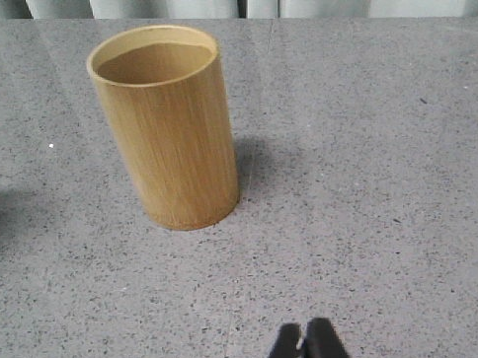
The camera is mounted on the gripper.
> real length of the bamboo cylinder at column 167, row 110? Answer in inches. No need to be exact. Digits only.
6
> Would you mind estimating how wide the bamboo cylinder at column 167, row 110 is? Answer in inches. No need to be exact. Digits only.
3
